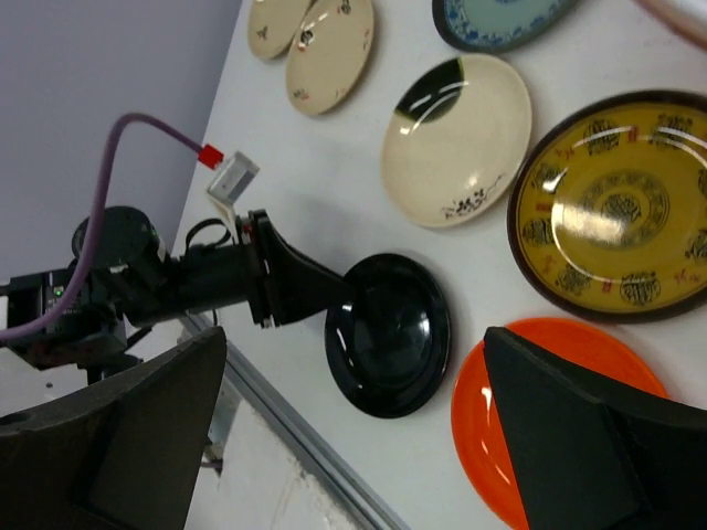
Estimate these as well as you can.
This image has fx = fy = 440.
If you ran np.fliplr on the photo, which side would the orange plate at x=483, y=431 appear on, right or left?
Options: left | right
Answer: left
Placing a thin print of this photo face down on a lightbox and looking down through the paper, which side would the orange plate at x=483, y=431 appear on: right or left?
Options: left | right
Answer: left
